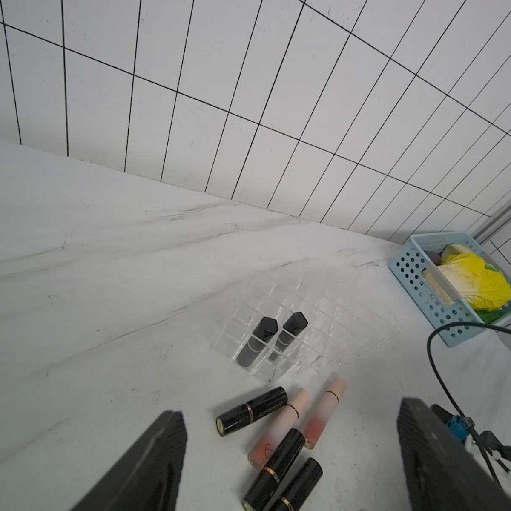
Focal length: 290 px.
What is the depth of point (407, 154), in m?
0.560
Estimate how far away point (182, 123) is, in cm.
44.4
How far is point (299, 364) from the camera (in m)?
0.373
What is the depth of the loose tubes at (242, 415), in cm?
30.5
